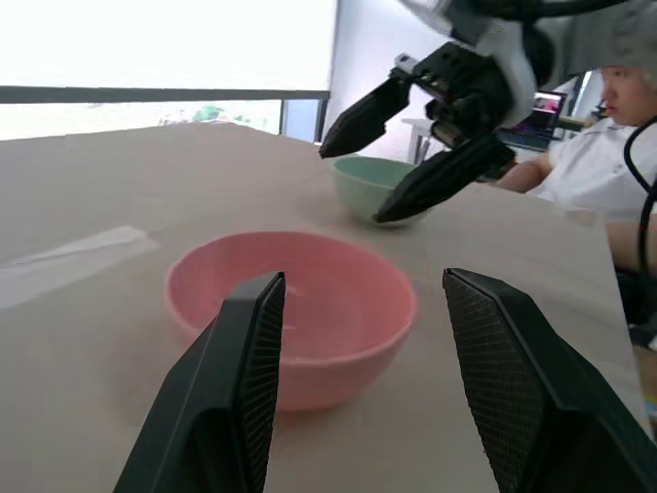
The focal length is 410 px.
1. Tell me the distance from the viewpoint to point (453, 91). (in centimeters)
approx. 23.0 centimeters
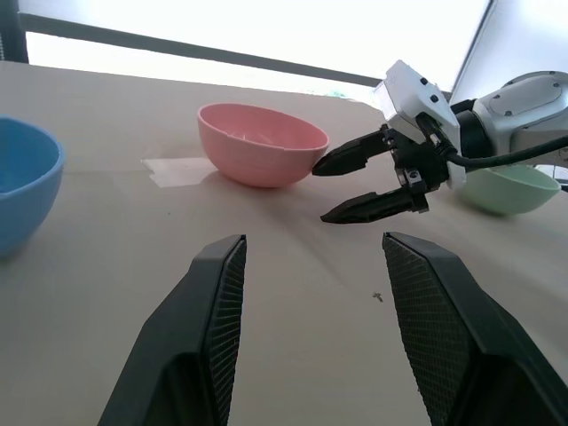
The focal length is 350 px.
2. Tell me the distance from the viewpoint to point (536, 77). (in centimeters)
approx. 27.2 centimeters
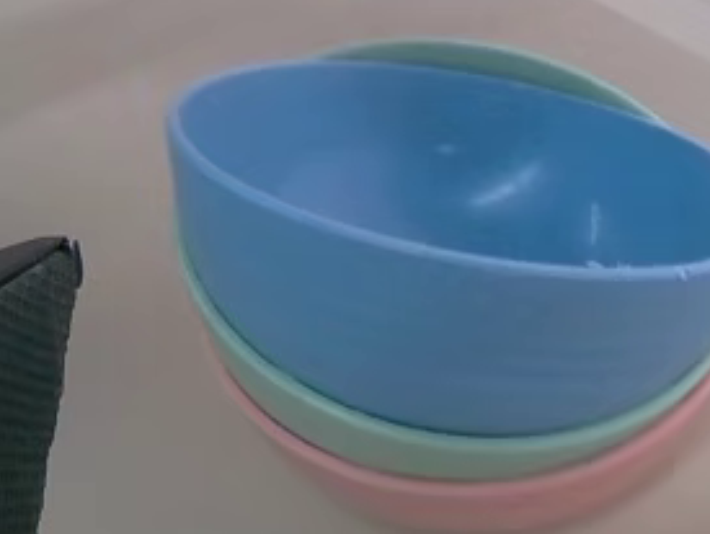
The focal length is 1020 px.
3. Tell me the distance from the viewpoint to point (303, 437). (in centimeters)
approx. 23.2 centimeters
